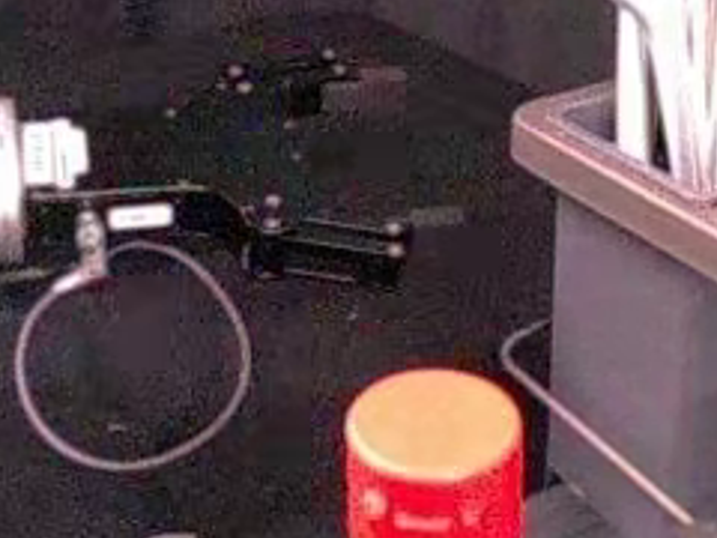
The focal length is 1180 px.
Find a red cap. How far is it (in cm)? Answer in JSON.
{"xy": [434, 437], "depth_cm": 18.7}
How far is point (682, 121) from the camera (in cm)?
30.4
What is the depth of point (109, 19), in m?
0.840
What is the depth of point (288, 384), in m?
0.483
